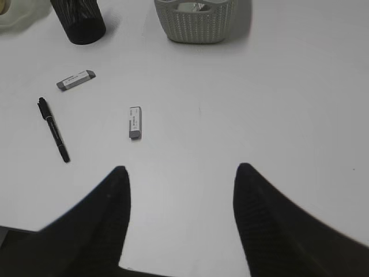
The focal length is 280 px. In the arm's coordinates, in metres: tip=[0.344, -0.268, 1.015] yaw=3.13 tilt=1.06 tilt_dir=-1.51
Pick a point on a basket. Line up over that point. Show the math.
Basket: pixel (199, 23)
Going straight down, the gripper lands at: (205, 275)
Error right in the image: about 0.015 m (as if seen from straight overhead; perspective puts the point's pixel left of the landing spot)
Error up in the image: about 0.370 m
Image right, in the arm's axes = (cos(yaw), sin(yaw)) = (cos(3.13), sin(3.13)) = (-1.000, 0.012)
Image up, in the arm's axes = (-sin(yaw), cos(yaw)) = (-0.012, -1.000)
Move = error right * image right + error up * image up = 0.015 * (-1.000, 0.012) + 0.370 * (-0.012, -1.000) = (-0.019, -0.370) m
Target = tip + move = (0.344, -0.268) + (-0.019, -0.370) = (0.325, -0.638) m
Distance to move = sqrt((-0.019)^2 + (-0.370)^2) = 0.370 m
Lined up before the move (within 0.02 m)? 0.370 >= 0.02, so no
